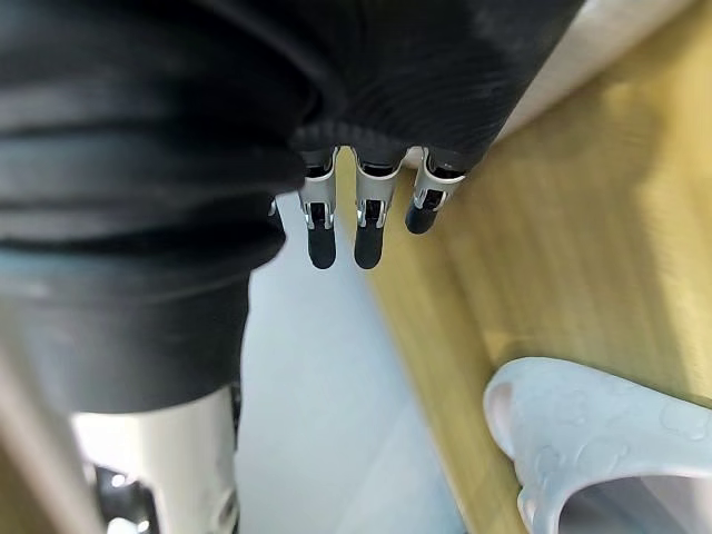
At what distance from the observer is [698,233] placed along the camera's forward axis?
13.1 cm

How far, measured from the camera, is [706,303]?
0.448 ft

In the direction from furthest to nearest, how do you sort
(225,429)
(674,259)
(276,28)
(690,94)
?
(674,259) → (690,94) → (225,429) → (276,28)

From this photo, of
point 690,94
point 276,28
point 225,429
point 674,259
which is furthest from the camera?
point 674,259

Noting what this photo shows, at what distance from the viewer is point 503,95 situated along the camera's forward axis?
0.205 ft

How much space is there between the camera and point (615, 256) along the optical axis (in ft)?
0.53

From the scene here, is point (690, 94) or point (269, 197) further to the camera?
point (690, 94)

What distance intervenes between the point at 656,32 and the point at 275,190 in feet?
0.49

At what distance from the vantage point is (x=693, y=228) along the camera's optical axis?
13.2 cm

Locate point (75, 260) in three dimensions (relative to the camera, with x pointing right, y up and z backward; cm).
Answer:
(-3.6, 0.3, -4.4)

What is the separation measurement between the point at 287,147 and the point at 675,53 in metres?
0.14

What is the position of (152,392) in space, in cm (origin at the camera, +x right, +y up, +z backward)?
(-3.0, -1.7, -5.3)

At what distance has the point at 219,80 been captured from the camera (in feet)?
0.14

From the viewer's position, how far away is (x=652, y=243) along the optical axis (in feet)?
0.48

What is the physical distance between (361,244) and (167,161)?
0.455 ft

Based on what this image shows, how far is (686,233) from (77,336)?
0.20 metres

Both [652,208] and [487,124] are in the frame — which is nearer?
[487,124]

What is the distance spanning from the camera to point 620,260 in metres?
0.16

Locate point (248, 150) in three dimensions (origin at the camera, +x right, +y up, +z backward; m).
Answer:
(-0.014, 0.019, -0.049)

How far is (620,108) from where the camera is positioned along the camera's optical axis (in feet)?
0.45

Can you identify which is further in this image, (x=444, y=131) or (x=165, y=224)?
(x=444, y=131)

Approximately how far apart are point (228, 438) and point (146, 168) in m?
0.05

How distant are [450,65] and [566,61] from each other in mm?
111
